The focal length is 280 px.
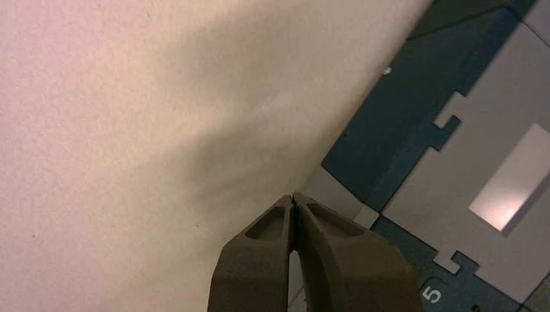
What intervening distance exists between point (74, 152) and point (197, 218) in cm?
9.2

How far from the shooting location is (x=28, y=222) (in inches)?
7.52

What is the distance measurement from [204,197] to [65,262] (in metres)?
0.111

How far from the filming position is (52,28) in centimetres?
16.8

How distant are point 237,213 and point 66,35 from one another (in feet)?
0.511

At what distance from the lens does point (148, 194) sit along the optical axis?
19.4 centimetres

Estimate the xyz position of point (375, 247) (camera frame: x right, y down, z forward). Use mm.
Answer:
(29, 26, 81)

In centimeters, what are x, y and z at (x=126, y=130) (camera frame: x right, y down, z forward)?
(-9.7, -1.8, 18.4)

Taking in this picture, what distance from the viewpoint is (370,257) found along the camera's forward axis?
0.077m

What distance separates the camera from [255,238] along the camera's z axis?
9.3 centimetres

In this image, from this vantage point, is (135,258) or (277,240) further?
(135,258)

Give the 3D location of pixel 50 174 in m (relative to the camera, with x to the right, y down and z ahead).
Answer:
(-0.150, 0.011, 0.186)

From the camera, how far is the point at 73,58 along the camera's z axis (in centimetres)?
17.2

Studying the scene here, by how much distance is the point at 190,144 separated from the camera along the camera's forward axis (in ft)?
0.624

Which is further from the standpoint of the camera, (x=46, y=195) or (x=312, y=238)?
(x=46, y=195)

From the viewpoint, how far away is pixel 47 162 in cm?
18.4

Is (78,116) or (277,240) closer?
(277,240)

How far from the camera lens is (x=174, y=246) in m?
0.204

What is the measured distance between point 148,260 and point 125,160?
7.6 cm

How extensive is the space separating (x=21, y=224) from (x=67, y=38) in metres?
0.130

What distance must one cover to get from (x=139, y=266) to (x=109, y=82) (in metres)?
0.131
